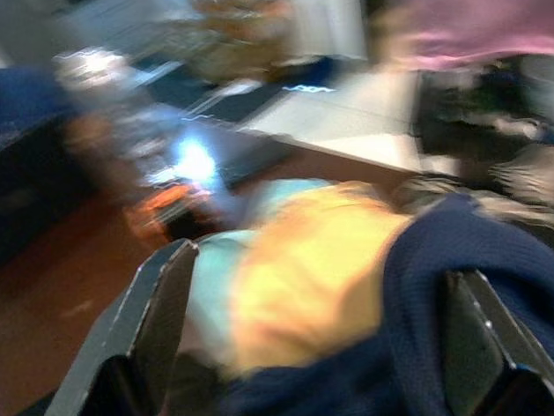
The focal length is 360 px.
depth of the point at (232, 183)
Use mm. It's 592 millimeters away.
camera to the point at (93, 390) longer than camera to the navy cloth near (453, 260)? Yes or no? no
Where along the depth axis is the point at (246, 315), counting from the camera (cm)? It's roughly 24.2 centimeters from the lens.
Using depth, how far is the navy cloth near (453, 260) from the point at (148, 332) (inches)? That's roughly 2.8 inches.
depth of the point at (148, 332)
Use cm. That's 7.2 centimeters.
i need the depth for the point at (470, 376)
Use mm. The camera is 74 millimeters from the point at (470, 376).
